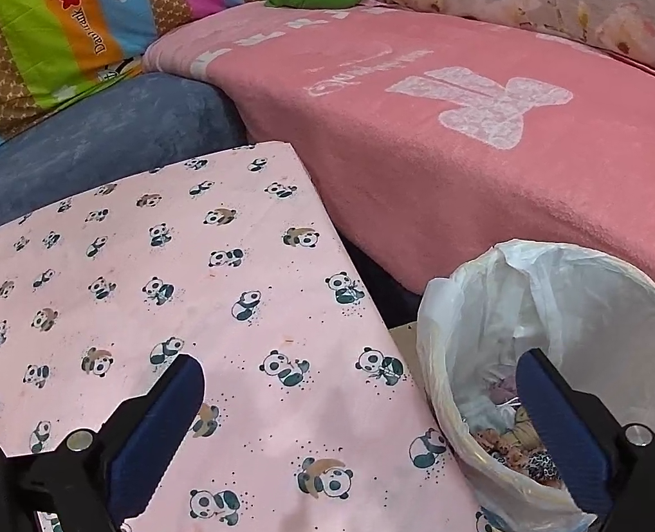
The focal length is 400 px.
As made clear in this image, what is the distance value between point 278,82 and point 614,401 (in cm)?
64.3

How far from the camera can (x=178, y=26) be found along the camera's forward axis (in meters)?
0.915

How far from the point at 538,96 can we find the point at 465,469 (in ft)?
1.691

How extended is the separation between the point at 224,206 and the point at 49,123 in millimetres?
728

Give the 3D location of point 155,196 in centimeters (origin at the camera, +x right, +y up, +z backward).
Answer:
(-21.4, 8.3, -45.2)

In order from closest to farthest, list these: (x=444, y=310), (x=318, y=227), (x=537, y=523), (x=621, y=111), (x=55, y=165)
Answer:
1. (x=537, y=523)
2. (x=444, y=310)
3. (x=318, y=227)
4. (x=621, y=111)
5. (x=55, y=165)

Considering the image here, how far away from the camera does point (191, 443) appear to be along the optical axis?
0.798 feet

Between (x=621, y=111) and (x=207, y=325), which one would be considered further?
(x=621, y=111)

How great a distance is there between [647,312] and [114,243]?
55.0 cm

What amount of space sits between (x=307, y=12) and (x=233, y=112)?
433 mm

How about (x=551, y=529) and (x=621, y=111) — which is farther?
(x=621, y=111)

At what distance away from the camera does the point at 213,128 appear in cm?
76.0

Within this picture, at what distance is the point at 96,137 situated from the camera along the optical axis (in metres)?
0.653

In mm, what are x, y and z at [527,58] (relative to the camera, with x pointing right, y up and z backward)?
(376, 395, -609)

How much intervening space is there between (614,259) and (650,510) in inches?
13.10

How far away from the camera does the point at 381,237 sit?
55.2 centimetres

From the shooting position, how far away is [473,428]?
37.1 cm

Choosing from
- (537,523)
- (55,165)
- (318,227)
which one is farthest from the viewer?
(55,165)

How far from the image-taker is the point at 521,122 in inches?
17.02

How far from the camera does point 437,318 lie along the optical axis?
277 mm

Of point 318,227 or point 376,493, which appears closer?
point 376,493

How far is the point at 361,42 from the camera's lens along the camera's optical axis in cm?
69.9

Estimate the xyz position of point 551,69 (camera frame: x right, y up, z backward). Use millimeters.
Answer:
(396, 350, -563)
